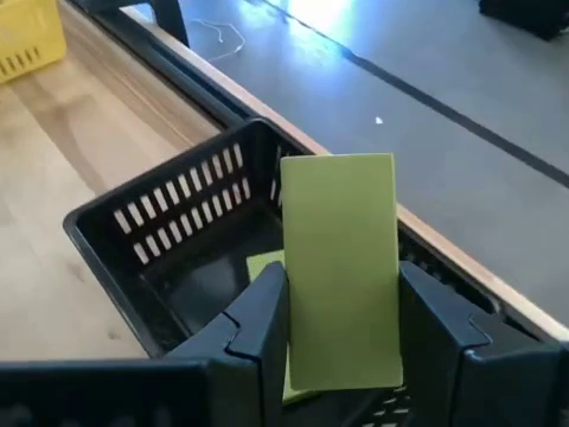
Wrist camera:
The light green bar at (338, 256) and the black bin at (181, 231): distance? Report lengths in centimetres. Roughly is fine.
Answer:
~14 cm
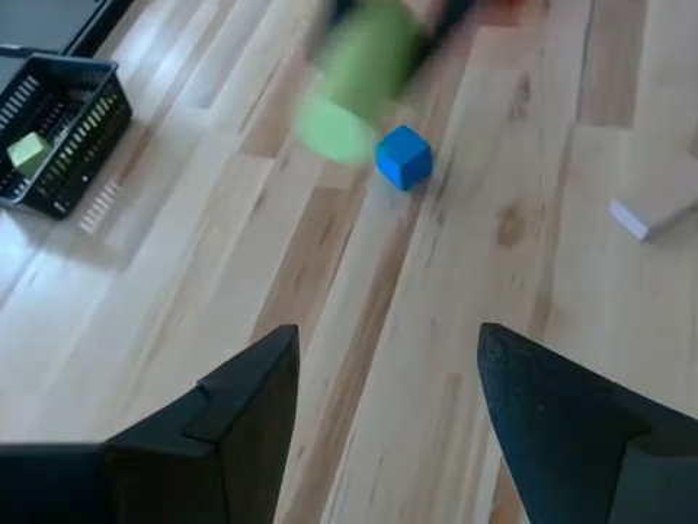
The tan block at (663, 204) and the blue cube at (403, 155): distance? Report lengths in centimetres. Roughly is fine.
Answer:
~17 cm
